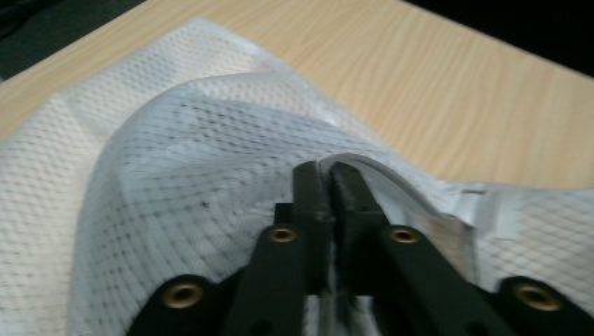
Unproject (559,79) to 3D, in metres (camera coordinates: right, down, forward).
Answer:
(0.254, -0.087, 0.292)

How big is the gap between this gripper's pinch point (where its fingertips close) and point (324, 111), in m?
0.122

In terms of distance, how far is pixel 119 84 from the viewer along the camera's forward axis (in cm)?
23.4

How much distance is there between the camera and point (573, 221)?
178 millimetres

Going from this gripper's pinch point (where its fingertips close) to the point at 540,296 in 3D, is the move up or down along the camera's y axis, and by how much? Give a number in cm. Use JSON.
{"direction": "down", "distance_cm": 1.7}

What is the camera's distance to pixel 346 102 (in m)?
0.263

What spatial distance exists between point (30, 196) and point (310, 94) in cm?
19.9

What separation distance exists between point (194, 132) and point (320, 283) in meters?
0.138

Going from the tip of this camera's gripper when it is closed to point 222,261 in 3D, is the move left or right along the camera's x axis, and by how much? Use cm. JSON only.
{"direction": "left", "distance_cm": 4.2}

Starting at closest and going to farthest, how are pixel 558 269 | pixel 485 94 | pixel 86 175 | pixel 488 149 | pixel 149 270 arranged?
pixel 149 270, pixel 558 269, pixel 86 175, pixel 488 149, pixel 485 94

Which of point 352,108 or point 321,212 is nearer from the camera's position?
point 321,212

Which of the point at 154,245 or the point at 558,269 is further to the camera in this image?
the point at 558,269

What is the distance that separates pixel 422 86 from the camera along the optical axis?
0.278m

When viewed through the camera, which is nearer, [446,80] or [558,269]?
[558,269]

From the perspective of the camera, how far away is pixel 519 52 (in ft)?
1.011

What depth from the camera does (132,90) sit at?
0.234 m

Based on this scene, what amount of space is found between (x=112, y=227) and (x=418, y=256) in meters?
0.158

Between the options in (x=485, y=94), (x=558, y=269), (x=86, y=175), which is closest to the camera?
(x=558, y=269)

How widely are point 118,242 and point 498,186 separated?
23.2 cm

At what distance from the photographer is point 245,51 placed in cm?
24.5

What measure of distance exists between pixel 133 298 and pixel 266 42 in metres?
0.247

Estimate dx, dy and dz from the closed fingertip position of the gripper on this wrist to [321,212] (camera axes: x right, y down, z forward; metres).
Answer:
(-0.003, 0.004, -0.034)

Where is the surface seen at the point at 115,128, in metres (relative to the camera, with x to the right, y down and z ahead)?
(-0.135, -0.030, 0.225)

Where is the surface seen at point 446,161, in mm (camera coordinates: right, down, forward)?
(116, -5, 237)

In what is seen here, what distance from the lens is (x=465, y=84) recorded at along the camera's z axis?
0.282 metres

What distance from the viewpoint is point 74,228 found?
197mm

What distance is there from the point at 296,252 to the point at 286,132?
12.9 centimetres
